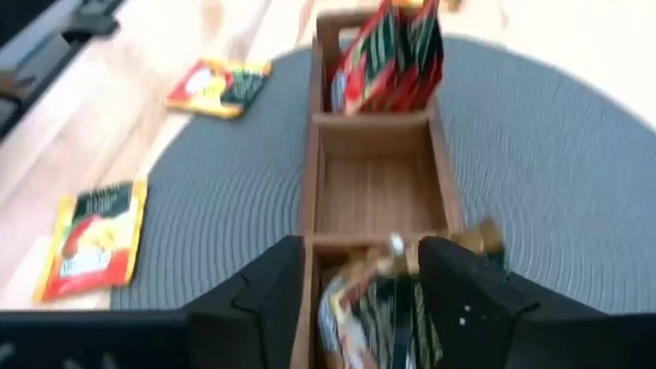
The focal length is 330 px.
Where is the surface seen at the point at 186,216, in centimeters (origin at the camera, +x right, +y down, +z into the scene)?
(-9.8, 2.1, 22.6)

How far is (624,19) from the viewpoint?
0.955 ft

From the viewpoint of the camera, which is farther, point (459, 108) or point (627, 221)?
point (459, 108)

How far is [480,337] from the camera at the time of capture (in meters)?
0.070

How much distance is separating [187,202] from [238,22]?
0.215 metres

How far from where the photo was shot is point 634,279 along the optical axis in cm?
17.9

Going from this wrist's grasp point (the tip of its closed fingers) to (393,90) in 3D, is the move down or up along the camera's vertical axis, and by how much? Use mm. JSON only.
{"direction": "up", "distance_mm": 72}

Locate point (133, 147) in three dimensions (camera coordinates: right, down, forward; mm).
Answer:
(-158, -32, 264)

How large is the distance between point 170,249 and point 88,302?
0.181 ft

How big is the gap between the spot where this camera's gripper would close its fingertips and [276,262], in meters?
0.038

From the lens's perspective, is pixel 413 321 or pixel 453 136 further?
pixel 453 136

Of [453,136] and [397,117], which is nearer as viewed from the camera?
[397,117]

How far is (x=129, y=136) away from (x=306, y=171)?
18.1 centimetres

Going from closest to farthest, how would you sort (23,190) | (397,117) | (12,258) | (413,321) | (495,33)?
(413,321)
(397,117)
(12,258)
(23,190)
(495,33)

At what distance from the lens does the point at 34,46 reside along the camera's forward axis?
0.358 metres

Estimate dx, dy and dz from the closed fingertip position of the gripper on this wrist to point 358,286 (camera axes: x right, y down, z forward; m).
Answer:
(0.000, 0.020, 0.017)

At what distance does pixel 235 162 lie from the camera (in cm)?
24.6

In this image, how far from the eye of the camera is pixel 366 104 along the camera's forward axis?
196 mm

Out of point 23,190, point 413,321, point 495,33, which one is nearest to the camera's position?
point 413,321

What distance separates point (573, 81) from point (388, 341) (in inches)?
10.33

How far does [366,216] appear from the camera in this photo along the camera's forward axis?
0.206 m

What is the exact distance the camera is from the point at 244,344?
0.170ft

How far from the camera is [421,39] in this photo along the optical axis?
0.180 meters

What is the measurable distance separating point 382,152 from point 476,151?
70 millimetres

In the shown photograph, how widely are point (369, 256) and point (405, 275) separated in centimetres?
3.3

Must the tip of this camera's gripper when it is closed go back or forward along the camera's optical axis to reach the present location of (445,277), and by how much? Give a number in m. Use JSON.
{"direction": "back", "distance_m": 0.024}

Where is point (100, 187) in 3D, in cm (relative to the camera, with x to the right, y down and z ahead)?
(-17.2, 0.1, 24.7)
